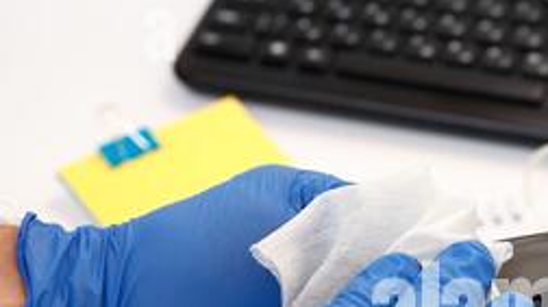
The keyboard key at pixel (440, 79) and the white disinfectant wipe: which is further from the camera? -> the keyboard key
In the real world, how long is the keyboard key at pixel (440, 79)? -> about 99 millimetres
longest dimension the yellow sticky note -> about 92 millimetres
